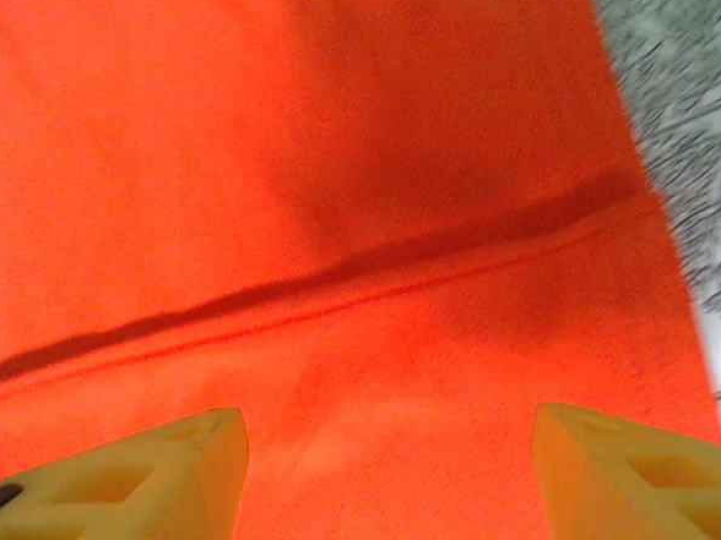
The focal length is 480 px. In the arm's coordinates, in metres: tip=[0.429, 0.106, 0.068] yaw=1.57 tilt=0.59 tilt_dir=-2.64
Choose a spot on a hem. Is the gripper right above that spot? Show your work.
Hem: at (392, 277)
Spot straight below the gripper: (441, 377)
Error right in the image ≈ -0.014 m
Error up in the image ≈ 0.030 m
Image right, in the arm's axes = (cos(yaw), sin(yaw)) = (cos(1.57), sin(1.57)) = (0.001, 1.000)
Image up, in the arm's axes = (-sin(yaw), cos(yaw)) = (-1.000, 0.001)
Move = error right * image right + error up * image up = -0.014 * (0.001, 1.000) + 0.030 * (-1.000, 0.001) = (-0.030, -0.014) m
Target = tip + move = (0.429, 0.106) + (-0.030, -0.014) = (0.399, 0.092) m
Length of the move = sqrt((-0.030)^2 + (-0.014)^2) = 0.033 m
Lined up (within 0.02 m)? 0.033 >= 0.02, so no
